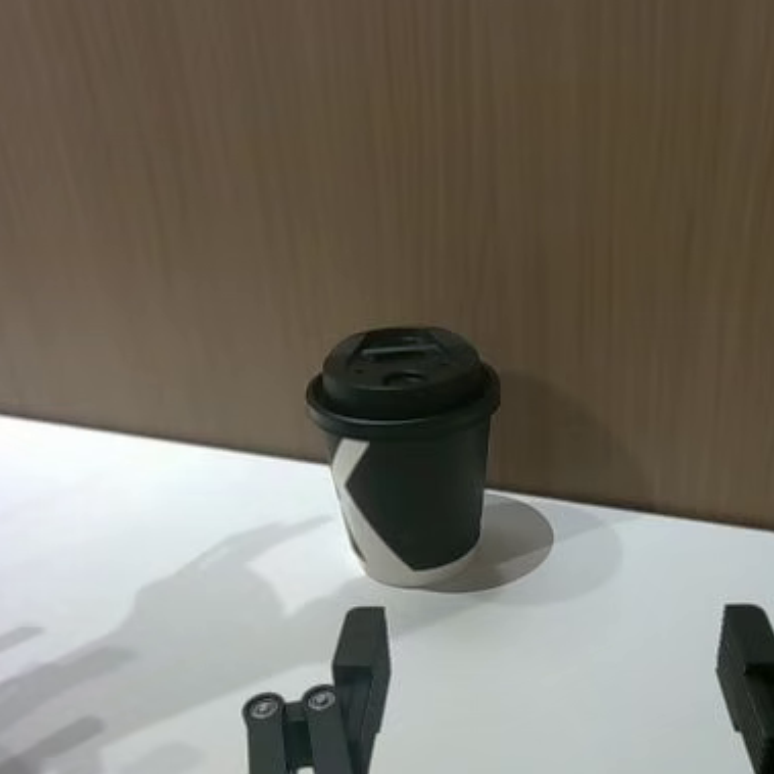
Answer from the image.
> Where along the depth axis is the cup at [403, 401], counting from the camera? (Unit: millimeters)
about 338 mm
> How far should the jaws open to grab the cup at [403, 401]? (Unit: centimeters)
about 7.1 cm
